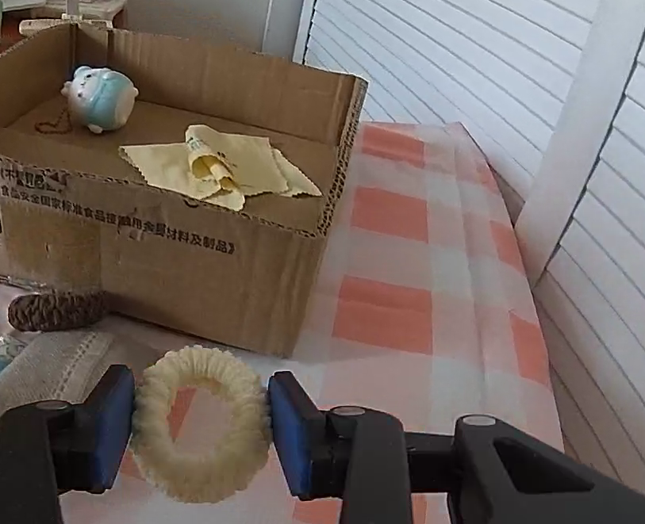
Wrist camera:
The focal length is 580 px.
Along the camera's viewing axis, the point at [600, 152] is 386 millimetres out.
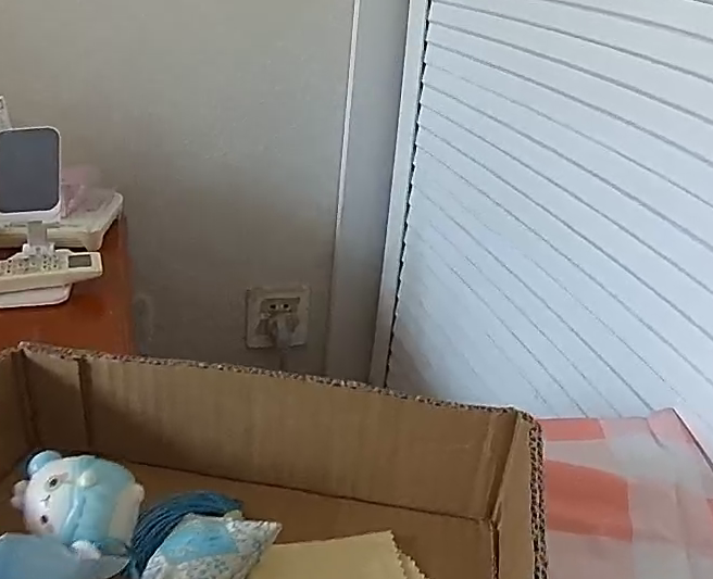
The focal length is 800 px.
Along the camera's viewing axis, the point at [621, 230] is 571 millimetres out.
